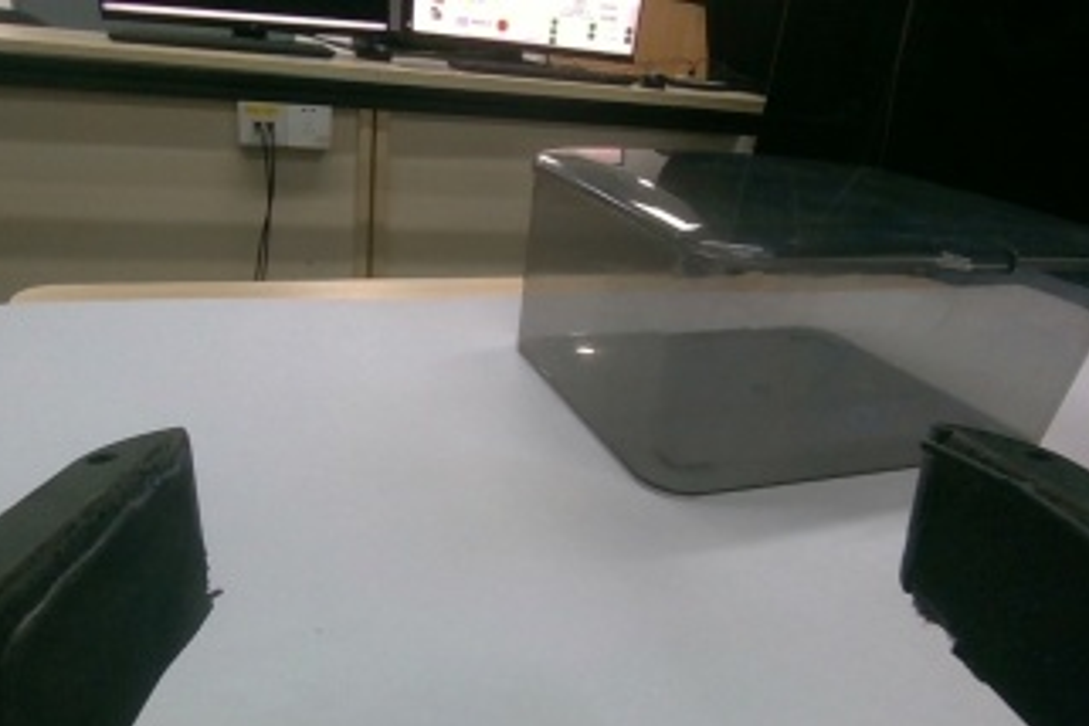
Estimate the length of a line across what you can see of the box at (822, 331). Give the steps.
Physical size: about 24.9 cm
Edges: (525, 307), (1083, 353)
Size in the image = sqrt((1083 - 525)^2 + (353 - 307)^2) = 560 px
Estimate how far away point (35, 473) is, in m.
0.266
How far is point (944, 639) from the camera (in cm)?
23.3
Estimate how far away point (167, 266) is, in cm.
142.6
